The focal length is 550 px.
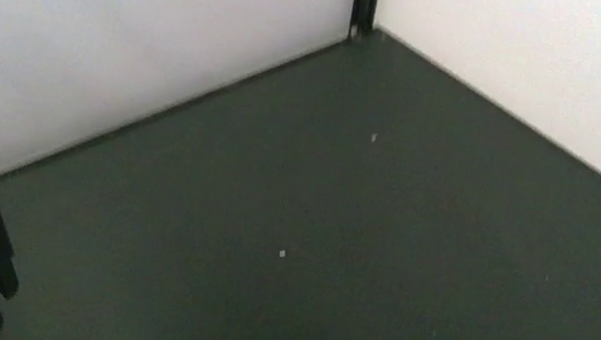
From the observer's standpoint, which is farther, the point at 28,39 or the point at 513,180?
the point at 513,180

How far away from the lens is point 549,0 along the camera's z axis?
69.7cm

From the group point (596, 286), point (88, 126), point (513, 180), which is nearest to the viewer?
point (596, 286)

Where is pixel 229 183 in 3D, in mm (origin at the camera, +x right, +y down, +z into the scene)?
(-85, 16, 647)

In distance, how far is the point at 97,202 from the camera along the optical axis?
61.3 centimetres

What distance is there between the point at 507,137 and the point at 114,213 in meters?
0.510

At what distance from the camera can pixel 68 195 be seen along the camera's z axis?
0.616 metres

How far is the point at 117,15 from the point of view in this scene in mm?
693

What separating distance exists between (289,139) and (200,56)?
0.690 ft

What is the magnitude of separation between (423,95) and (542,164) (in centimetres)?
18.7

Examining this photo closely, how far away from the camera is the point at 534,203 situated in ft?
2.157

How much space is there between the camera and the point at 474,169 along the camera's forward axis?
0.694 metres

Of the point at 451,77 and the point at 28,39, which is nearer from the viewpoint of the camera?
the point at 28,39

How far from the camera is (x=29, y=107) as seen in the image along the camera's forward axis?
26.98 inches

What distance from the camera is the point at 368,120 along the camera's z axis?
0.750 meters

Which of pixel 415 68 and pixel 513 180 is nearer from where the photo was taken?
pixel 513 180

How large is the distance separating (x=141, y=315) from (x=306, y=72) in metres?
0.450

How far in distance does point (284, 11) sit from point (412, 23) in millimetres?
203

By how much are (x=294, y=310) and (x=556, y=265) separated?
289 mm

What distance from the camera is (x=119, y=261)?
0.555 m

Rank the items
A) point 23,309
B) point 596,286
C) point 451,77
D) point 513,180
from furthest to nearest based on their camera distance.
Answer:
point 451,77, point 513,180, point 596,286, point 23,309

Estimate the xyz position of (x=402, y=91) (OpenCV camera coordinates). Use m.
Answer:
(0.144, -0.111, 0.803)

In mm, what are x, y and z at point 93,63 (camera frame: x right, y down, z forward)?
(-271, -139, 710)
